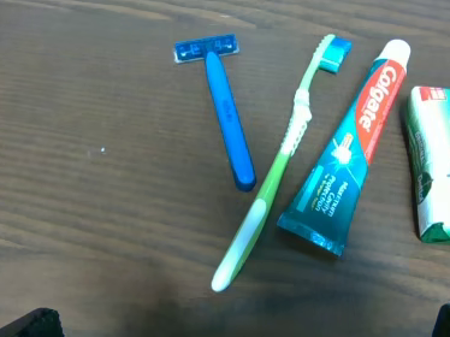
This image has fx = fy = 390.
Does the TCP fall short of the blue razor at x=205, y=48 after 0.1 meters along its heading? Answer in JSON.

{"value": true}

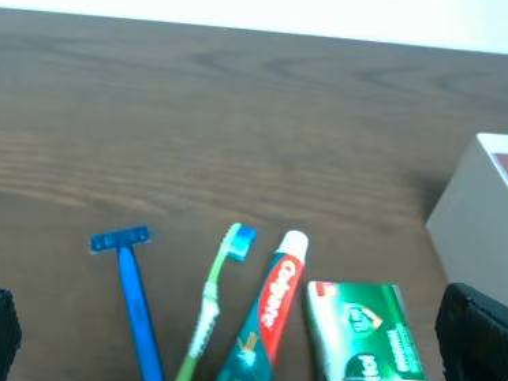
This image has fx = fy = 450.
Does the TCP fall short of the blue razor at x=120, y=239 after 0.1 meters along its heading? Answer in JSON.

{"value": true}

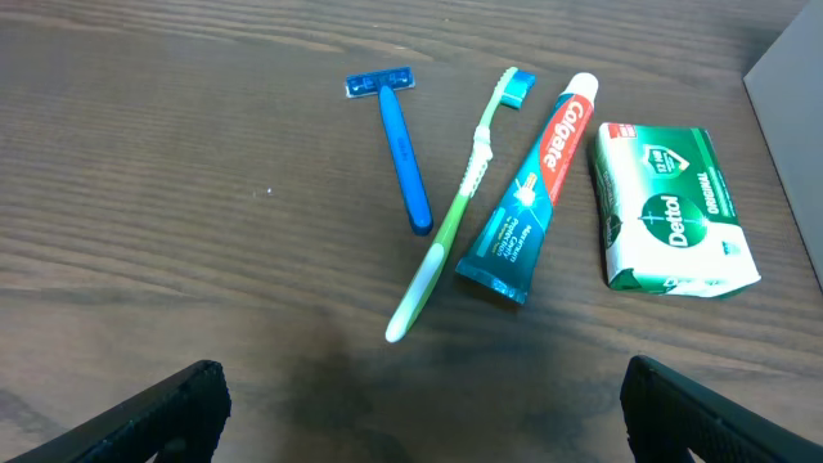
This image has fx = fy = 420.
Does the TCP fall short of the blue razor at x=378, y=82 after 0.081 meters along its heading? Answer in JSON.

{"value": true}

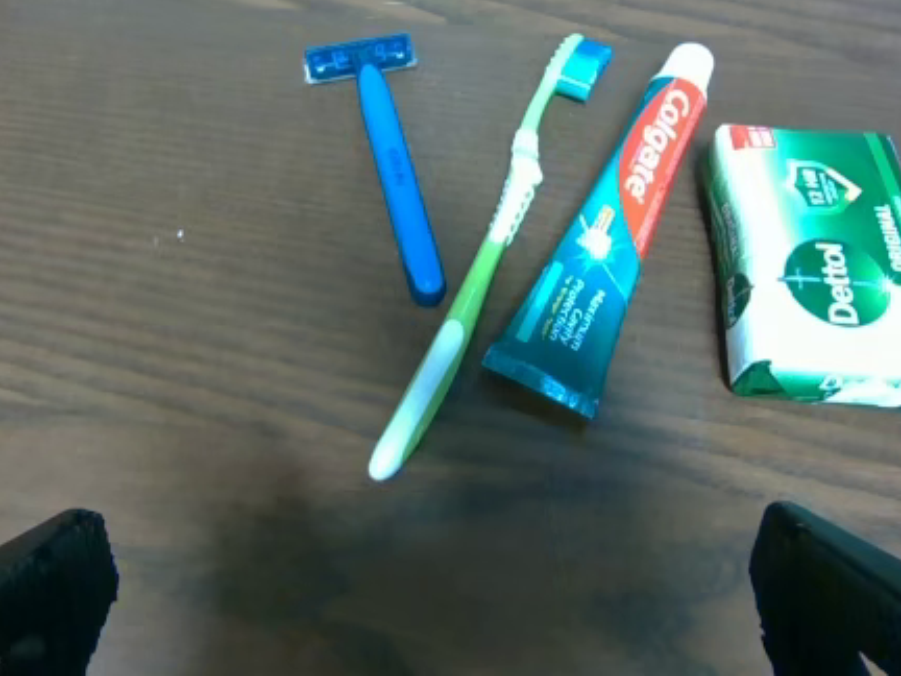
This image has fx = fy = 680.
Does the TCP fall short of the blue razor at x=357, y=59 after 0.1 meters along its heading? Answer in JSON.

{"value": true}

